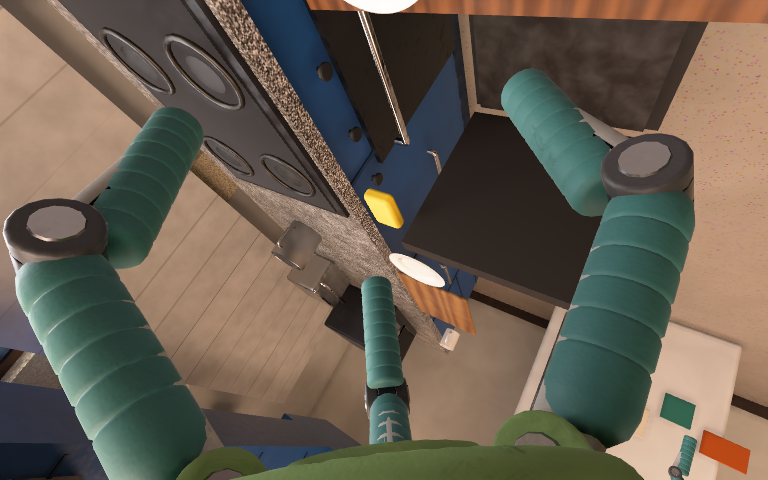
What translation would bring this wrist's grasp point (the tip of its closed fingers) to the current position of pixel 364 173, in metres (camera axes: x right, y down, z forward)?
(-0.058, -0.204, 1.105)

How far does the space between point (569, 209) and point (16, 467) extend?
5.233ft

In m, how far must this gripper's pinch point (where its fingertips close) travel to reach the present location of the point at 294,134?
0.828

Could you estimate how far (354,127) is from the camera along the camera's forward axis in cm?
103.8

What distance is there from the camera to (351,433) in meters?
3.832

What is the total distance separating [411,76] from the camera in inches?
49.23

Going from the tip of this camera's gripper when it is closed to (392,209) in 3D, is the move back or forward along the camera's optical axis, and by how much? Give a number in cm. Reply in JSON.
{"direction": "forward", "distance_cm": 79.8}

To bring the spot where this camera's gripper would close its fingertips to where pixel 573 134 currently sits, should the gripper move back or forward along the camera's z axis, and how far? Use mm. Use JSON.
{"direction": "back", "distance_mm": 49}

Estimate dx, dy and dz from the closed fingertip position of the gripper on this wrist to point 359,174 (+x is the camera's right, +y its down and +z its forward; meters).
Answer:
(-0.072, -0.193, 1.066)

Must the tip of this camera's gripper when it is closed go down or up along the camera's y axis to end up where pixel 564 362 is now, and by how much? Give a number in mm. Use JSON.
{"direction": "down", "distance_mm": 38}

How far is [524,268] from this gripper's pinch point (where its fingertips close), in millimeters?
755

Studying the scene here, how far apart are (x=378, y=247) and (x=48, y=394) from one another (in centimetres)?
127.3

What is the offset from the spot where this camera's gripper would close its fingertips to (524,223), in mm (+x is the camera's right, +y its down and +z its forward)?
(336, -19, 731)

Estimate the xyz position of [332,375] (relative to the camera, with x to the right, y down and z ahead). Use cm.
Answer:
(-58.6, 154.2, 418.7)

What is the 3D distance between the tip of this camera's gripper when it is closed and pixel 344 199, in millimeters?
999

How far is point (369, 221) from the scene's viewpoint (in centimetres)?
128.0

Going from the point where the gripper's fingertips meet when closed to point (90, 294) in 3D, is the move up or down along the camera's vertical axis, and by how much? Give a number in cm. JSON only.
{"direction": "down", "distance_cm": 2.8}

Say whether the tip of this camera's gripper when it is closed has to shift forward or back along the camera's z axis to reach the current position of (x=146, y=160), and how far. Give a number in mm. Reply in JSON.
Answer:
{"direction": "back", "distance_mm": 45}

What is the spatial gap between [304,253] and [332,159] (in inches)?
26.30

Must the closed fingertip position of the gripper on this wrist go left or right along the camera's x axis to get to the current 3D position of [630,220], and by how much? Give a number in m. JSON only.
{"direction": "right", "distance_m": 0.049}
